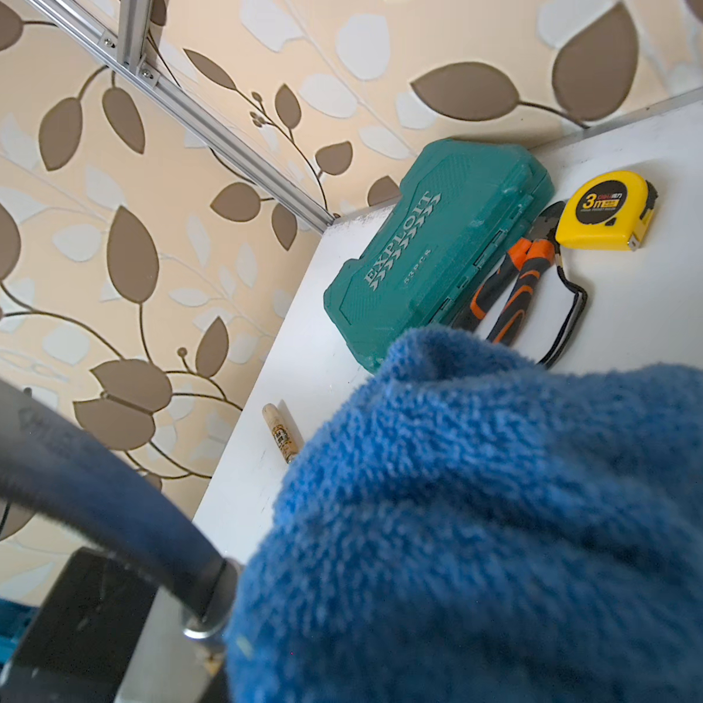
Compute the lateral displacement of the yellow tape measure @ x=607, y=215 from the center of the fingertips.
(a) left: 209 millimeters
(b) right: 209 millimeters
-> b
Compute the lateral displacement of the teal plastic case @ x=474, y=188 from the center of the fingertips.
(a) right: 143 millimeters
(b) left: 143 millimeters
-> a
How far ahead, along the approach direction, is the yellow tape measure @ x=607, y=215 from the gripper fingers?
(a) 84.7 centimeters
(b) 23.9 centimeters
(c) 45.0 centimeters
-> b
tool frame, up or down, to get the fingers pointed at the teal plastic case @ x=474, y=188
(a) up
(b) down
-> a
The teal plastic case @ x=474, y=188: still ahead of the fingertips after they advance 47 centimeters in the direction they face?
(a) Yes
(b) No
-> b
